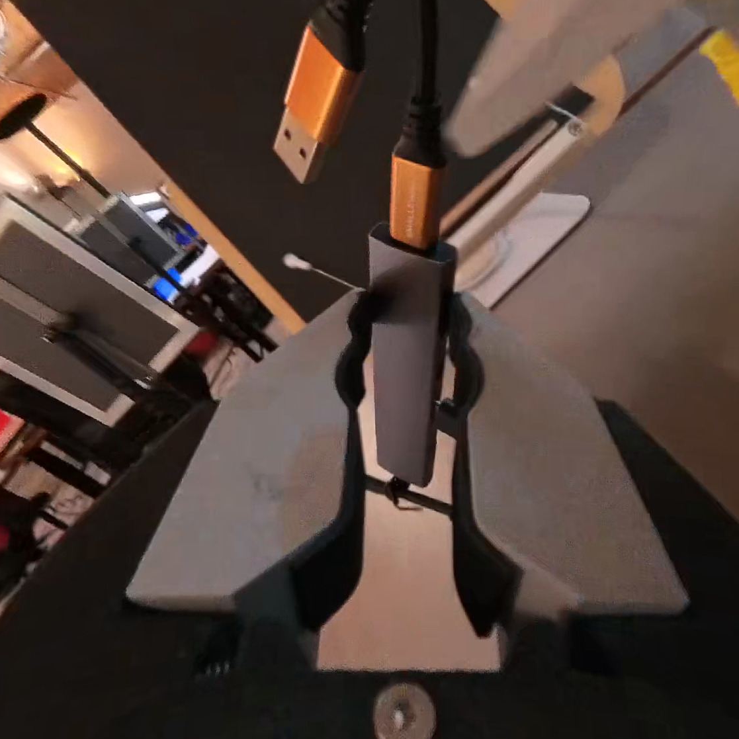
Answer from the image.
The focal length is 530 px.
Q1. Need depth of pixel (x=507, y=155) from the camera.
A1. Around 406 millimeters.

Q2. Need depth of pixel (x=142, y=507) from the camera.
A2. Around 78 millimeters.

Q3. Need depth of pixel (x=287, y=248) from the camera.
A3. Around 425 millimeters.

